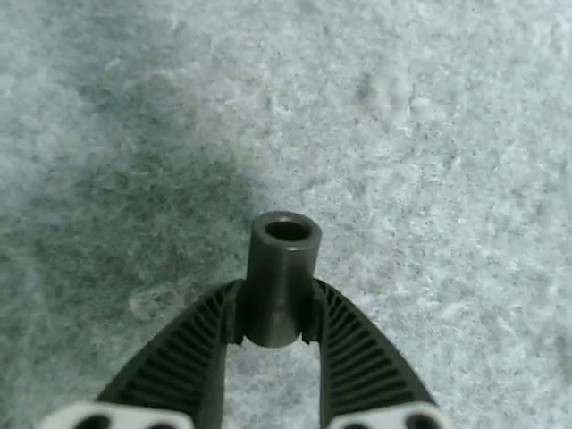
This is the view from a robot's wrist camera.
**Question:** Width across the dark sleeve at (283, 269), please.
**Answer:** 0.019 m

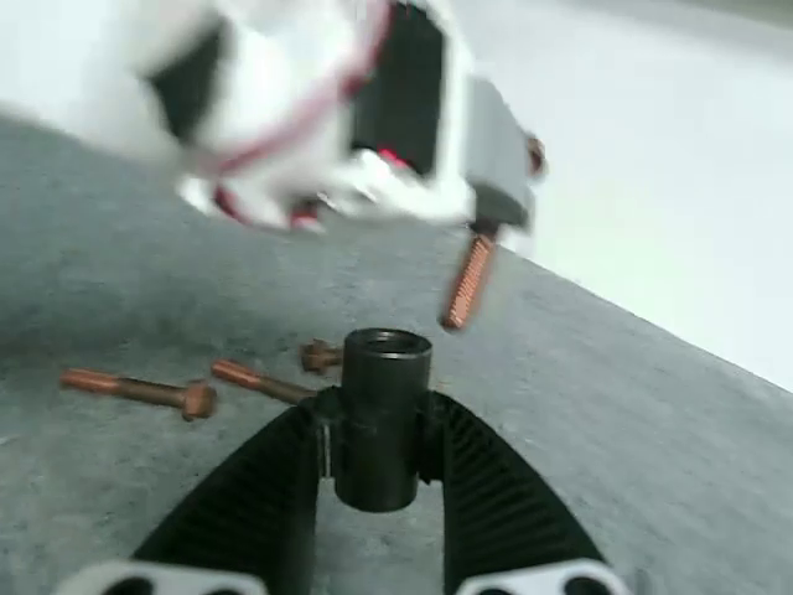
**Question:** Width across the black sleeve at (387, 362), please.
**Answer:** 0.022 m

